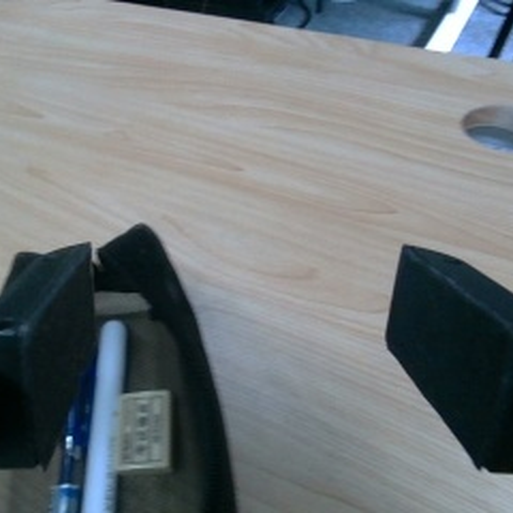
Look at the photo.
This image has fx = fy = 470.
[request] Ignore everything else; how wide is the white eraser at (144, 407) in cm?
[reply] 2.3
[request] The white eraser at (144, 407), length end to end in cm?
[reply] 3.5
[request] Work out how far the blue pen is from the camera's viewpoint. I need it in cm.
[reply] 18.9
